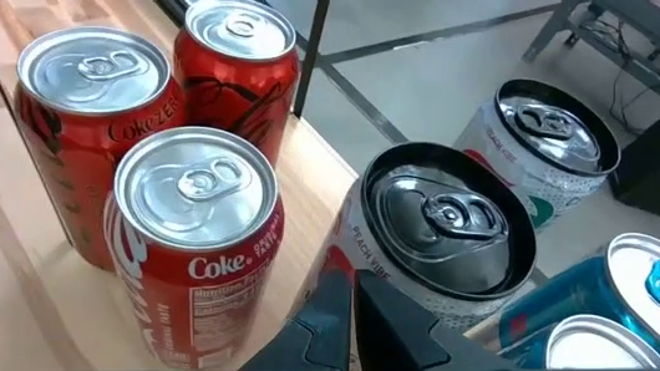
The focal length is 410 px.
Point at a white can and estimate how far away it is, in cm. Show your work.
Pixel: (536, 136)
Opposite edges: (493, 99), (589, 194)
Size in pixels = sqrt((589 - 493)**2 + (194 - 99)**2) = 135 px
Actual size ~ 5.2 cm
Distance from the camera = focal length * actual size / size in pixels = 410 * 5.2 / 135 = 15.8 cm
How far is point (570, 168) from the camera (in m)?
0.147
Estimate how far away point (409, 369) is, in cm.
6.3
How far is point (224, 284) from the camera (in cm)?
13.8
